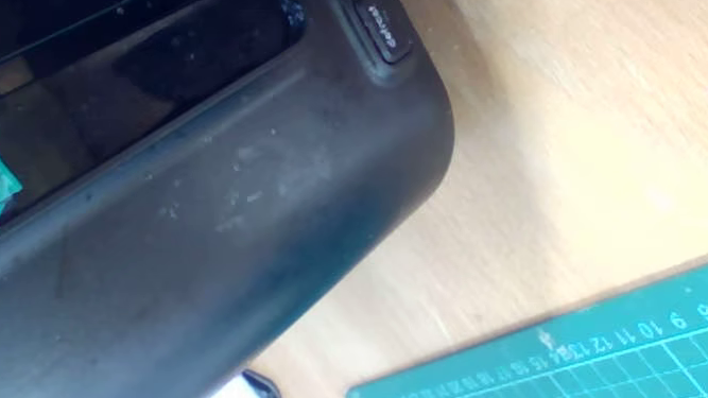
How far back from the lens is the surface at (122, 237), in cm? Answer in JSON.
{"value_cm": 19.4}
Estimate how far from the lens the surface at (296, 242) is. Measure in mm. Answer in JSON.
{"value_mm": 233}
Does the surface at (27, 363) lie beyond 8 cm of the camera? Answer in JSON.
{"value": true}
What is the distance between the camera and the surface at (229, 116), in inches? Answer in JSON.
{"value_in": 8.6}
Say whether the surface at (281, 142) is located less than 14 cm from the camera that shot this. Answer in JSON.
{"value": false}
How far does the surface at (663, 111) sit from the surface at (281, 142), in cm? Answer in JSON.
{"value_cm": 13.1}
